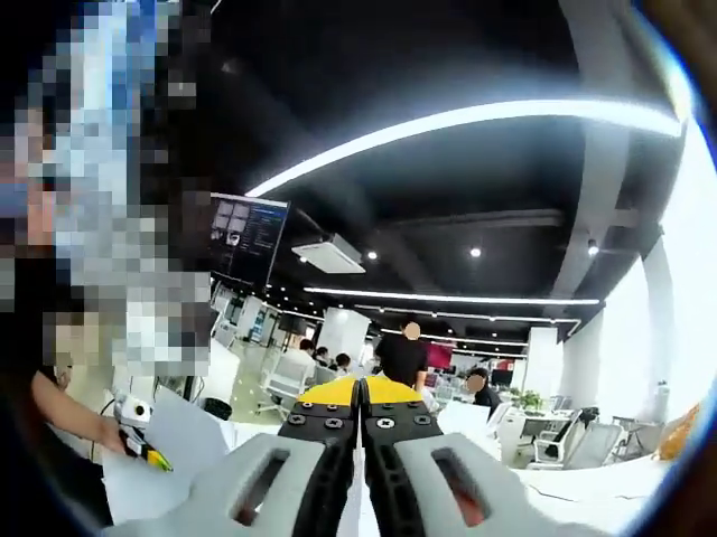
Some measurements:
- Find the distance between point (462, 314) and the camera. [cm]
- I'd say 504.0 cm.
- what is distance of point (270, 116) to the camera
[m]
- Depth: 1.959 m.
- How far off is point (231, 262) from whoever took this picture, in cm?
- It's 81.9 cm away.
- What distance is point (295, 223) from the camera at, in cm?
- Roughly 354.7 cm from the viewpoint.
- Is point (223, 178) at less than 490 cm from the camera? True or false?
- true
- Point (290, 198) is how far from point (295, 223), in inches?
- ~20.5 in
